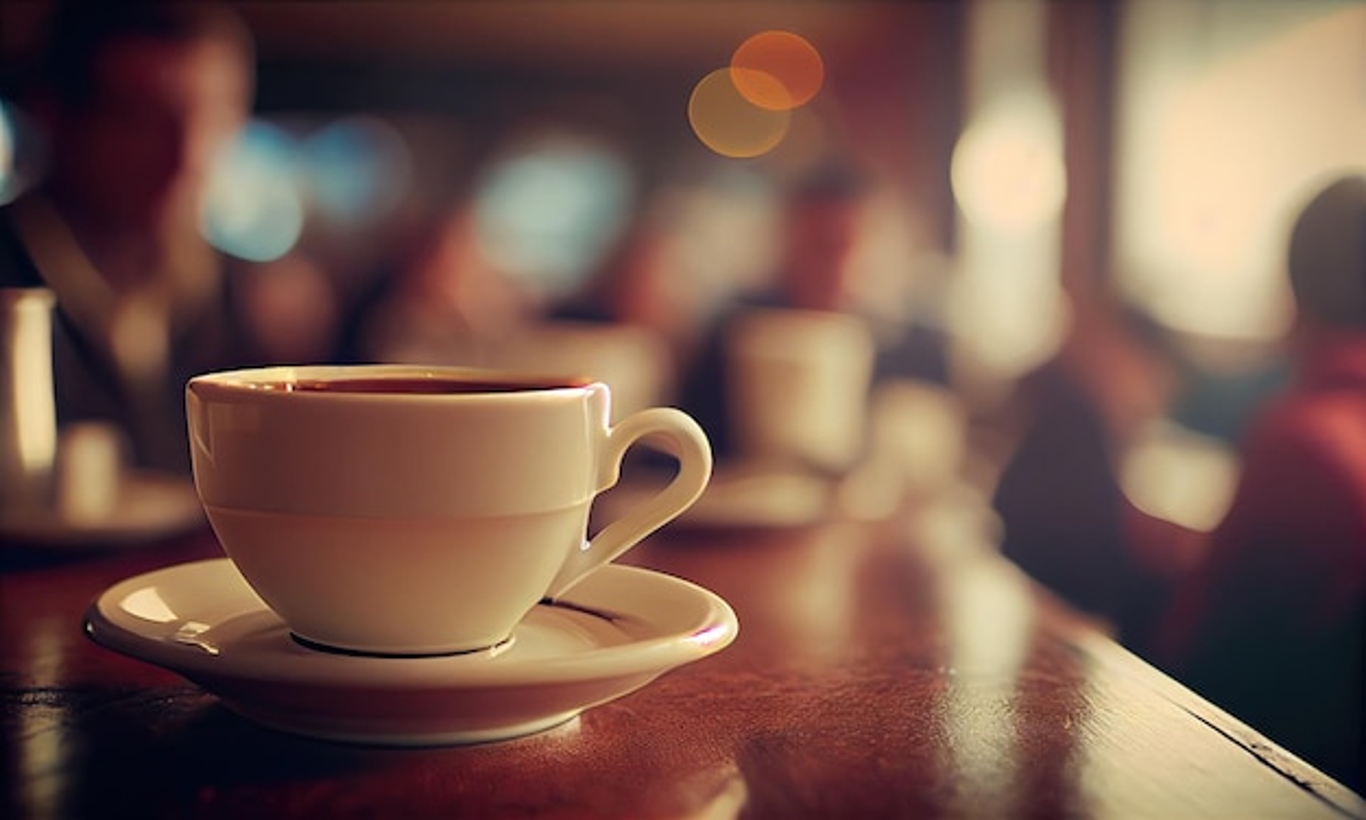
**What's the distance from my viewpoint to the cup rim at (308, 374) in millimeters?**
535

**How much more remote from the camera is point (1268, 592) than the white saucer at (413, 690) in millimeters?**
621

**Of the saucer rim at (417, 670) and the white cup in background at (799, 387), which lies nearer to the camera?**
saucer rim

**I need to know: is point (1310, 284) over 700 millimetres from the camera? Return a boolean.**
true

**closest to cam between the white coffee cup at (422, 496) and point (147, 5)?**
white coffee cup at (422, 496)

**Distance from camera to point (1356, 694): does it exceed 760 millimetres? Return a boolean.**
true

